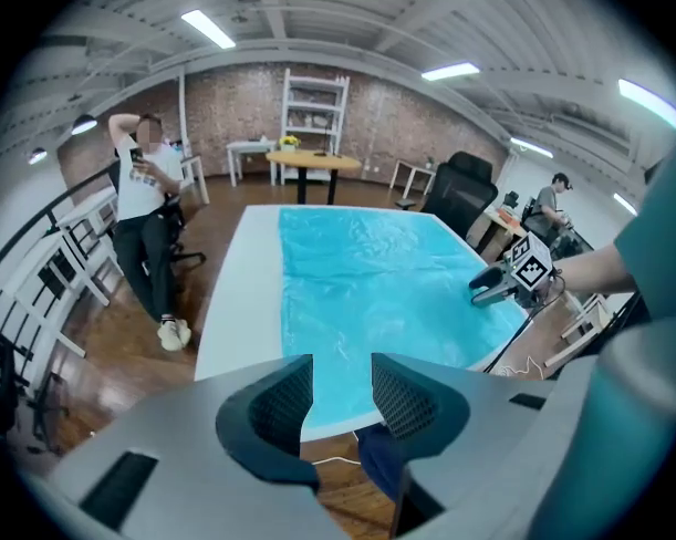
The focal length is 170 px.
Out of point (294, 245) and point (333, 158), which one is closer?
point (294, 245)

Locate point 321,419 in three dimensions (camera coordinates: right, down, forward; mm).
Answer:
(-20, 181, 160)

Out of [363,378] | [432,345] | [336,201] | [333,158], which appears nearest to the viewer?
[363,378]

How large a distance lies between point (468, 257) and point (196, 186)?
418.1 cm

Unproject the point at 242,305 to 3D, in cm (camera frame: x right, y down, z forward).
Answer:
(-15.9, 6.0, 25.5)

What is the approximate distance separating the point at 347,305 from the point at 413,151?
4576 mm

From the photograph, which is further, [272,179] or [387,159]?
[387,159]

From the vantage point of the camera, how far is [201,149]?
2.44 metres

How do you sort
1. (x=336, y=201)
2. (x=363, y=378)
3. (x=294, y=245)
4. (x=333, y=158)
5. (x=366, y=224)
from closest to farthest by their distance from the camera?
1. (x=363, y=378)
2. (x=294, y=245)
3. (x=366, y=224)
4. (x=333, y=158)
5. (x=336, y=201)

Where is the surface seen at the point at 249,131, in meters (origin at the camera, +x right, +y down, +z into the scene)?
(-1.748, -2.740, 2.497)

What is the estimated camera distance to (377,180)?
377.0cm

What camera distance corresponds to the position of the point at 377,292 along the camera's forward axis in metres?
0.32

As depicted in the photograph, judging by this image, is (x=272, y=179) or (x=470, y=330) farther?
(x=272, y=179)

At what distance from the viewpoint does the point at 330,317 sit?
0.27 m

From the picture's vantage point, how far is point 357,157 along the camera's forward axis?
10.845 ft

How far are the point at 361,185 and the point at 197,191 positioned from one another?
332.4 cm

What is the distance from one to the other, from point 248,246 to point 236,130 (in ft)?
12.58

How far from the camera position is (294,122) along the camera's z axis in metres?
2.51

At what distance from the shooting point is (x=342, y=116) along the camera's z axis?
222.9 centimetres

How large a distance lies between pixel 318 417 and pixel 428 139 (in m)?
4.98

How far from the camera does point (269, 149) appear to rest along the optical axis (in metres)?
2.37

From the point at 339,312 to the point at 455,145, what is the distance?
5410 mm

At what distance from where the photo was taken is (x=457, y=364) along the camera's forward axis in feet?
0.75
